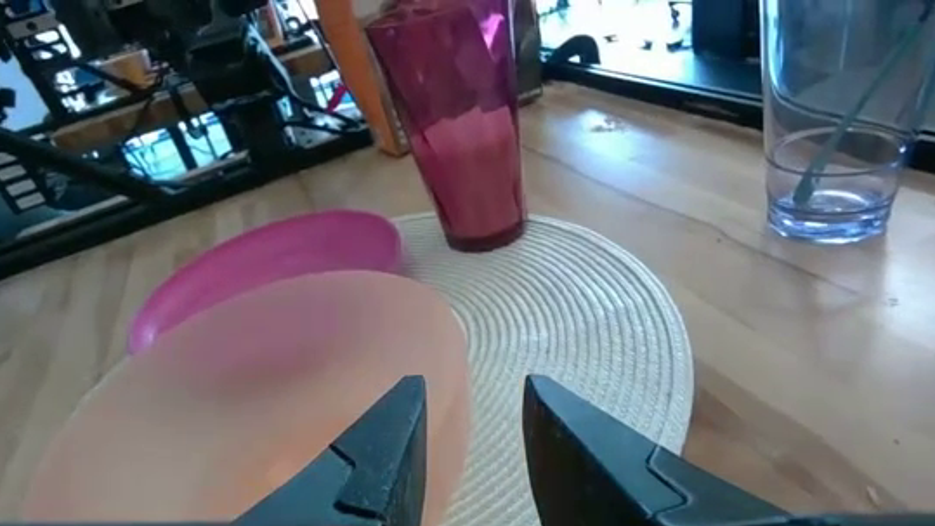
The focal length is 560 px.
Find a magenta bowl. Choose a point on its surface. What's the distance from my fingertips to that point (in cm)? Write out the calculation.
Where the fingertips would meet: at (496, 407), depth ≈ 10.9 cm
Magenta bowl: at (333, 240), depth ≈ 46.6 cm
Ahead = object depth - fingertip depth = 46.6 - 10.9 = 35.7 cm
Right of the fingertips ≈ -10.1 cm
Down from the fingertips ≈ -7.9 cm
Distance = √(ahead² + right² + down²) = √(35.7² + (-10.1)² + (-7.9)²) = 37.9 cm
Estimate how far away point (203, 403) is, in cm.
28.0
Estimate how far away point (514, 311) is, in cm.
34.2
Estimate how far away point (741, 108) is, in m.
0.467
